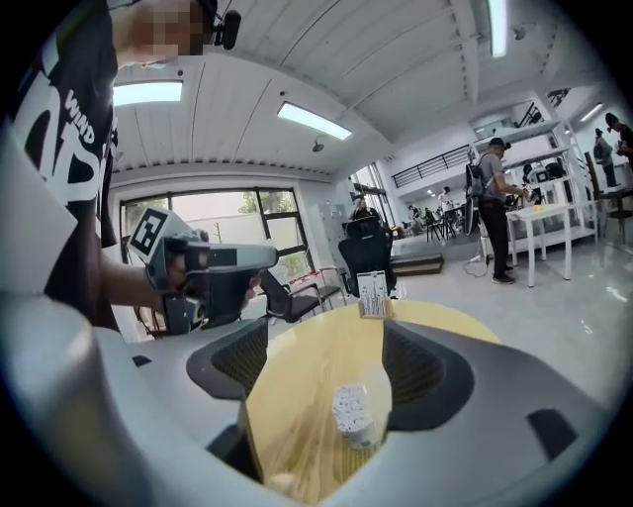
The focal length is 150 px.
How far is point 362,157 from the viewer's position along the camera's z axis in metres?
3.26

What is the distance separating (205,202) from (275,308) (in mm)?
2507

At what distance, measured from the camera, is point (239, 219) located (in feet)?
9.18

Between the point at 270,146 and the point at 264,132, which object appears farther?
the point at 270,146

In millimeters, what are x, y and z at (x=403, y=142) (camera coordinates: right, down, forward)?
(1777, -2311, 2548)

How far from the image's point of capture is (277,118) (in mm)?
1693

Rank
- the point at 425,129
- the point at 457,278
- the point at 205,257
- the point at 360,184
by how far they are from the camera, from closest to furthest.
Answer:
the point at 205,257 → the point at 457,278 → the point at 425,129 → the point at 360,184

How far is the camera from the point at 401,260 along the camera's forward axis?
2978 millimetres

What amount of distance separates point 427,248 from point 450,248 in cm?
73.5

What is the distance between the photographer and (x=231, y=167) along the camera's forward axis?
234.5 centimetres

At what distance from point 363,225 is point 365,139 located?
261.9 cm

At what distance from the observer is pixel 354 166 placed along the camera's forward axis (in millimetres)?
3494

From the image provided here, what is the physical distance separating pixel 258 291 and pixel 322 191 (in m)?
2.98

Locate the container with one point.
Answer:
(351,415)

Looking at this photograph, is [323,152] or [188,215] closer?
[188,215]

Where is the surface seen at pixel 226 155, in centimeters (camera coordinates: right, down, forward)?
(-163.6, -163.9, 210.3)

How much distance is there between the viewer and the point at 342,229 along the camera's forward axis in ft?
11.34

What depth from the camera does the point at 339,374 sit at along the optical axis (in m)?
0.26
